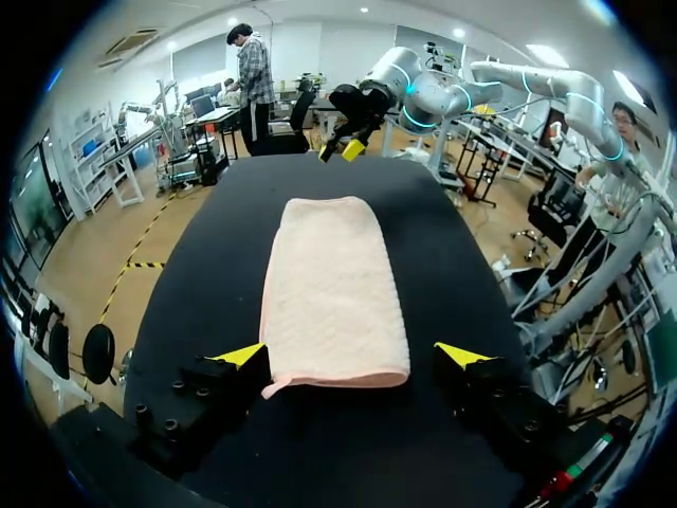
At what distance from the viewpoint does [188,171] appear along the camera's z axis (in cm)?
169.9

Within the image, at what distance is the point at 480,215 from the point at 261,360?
218.2 cm

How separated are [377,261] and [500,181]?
10.397 ft

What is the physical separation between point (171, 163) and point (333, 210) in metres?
2.343

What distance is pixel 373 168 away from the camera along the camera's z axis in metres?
0.639

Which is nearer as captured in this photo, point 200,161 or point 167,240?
point 167,240

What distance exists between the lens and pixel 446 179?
6.550 ft

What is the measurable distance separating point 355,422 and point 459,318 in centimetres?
22.1

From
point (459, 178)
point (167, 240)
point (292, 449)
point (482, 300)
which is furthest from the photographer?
point (459, 178)

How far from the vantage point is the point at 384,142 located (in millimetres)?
1677

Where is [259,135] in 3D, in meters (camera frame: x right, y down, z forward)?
(-0.764, -1.103, 1.633)

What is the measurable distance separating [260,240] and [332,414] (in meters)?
0.318

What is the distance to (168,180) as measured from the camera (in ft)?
5.607

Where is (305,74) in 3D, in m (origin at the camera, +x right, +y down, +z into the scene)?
(-0.594, -2.662, 2.316)

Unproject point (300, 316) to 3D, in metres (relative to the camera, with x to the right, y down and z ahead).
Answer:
(-0.057, 0.069, 0.271)

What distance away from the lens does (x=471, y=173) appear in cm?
226.2

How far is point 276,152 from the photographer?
1625 mm

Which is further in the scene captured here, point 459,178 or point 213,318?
point 459,178

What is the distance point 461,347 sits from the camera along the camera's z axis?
0.930 ft

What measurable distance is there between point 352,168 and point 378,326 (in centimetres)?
50.7

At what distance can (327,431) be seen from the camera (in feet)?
0.678

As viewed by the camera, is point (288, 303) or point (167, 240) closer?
point (288, 303)

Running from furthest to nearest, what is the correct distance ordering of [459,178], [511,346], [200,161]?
[459,178]
[200,161]
[511,346]
